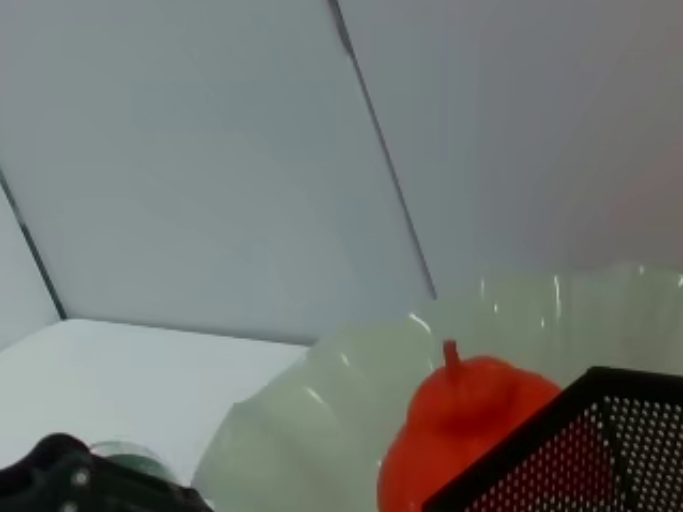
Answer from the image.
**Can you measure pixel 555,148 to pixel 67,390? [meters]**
0.398

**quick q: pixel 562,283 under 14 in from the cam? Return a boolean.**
False

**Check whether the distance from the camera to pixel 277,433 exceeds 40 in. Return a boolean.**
False

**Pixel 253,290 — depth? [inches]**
30.4

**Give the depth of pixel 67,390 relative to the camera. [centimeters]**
82.1

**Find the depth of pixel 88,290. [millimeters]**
928

